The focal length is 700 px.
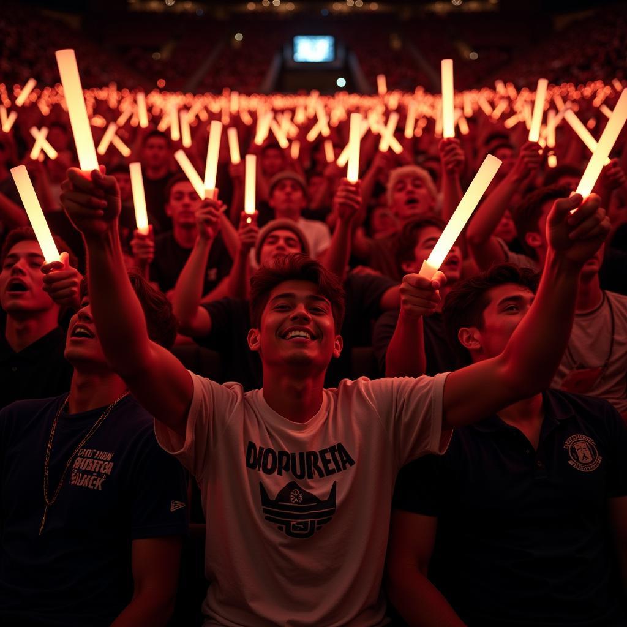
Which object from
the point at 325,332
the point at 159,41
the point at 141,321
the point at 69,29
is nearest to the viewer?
the point at 141,321

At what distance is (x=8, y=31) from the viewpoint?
1633 centimetres

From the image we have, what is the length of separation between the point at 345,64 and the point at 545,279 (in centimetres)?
3164

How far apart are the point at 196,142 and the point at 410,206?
3.21 m

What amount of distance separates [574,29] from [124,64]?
1673 cm

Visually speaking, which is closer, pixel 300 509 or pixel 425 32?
pixel 300 509

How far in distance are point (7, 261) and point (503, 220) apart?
2404 mm

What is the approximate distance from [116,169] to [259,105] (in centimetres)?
818

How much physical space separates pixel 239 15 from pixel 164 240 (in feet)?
103

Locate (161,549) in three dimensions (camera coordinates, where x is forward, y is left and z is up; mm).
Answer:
(1517, 328, -511)

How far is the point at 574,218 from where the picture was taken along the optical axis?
124 cm

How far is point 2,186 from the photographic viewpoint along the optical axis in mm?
4180

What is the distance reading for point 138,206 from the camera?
2393 millimetres

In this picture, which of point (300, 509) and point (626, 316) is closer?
point (300, 509)

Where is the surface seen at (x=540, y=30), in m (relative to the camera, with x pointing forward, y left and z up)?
(30.39, -9.86, 12.27)

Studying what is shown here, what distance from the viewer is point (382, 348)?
2416mm

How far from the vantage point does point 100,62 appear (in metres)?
23.5

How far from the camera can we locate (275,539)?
146 cm

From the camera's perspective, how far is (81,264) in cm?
325

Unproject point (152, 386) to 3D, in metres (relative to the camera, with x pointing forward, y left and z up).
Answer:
(1.36, 0.31, -0.14)

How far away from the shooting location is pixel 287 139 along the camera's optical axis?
21.3ft

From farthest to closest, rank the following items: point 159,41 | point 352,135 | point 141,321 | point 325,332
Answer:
point 159,41 → point 352,135 → point 325,332 → point 141,321

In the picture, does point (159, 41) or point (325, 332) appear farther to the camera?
point (159, 41)
